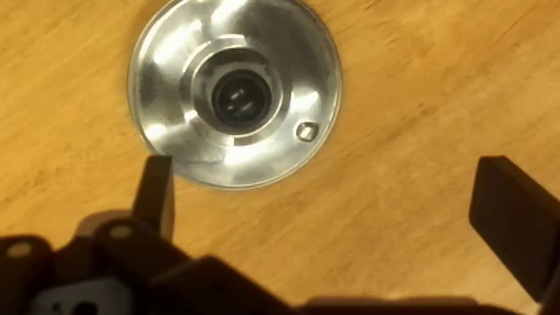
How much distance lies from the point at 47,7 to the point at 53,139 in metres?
0.060

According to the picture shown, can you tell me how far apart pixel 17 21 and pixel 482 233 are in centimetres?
19.8

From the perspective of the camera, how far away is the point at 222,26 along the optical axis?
232 mm

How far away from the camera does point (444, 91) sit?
266 millimetres

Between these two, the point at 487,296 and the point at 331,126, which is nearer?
the point at 331,126

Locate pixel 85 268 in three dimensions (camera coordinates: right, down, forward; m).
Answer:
(-0.039, 0.022, 0.110)

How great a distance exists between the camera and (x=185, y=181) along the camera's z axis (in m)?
0.262

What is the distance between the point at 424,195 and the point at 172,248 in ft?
0.634

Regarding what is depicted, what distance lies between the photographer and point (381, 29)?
9.94 inches

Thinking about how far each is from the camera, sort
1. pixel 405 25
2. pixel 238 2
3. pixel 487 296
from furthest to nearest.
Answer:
pixel 487 296 → pixel 405 25 → pixel 238 2

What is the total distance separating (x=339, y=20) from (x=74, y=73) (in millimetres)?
120

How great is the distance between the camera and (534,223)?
0.454ft

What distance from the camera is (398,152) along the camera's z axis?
272 mm

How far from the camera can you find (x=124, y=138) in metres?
0.251

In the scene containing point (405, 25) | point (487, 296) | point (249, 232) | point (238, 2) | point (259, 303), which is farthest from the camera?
point (487, 296)

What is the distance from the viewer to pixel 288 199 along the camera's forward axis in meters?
0.272

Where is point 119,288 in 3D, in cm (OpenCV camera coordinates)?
(-3.1, 2.5, 10.8)

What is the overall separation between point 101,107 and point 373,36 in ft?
0.416

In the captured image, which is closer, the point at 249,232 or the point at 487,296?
the point at 249,232

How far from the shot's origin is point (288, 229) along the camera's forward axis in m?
0.277

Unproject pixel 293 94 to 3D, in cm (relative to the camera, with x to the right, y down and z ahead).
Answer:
(0.6, -2.8, 24.5)

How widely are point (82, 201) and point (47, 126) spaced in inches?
1.54

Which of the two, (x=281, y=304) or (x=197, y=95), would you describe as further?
(x=197, y=95)
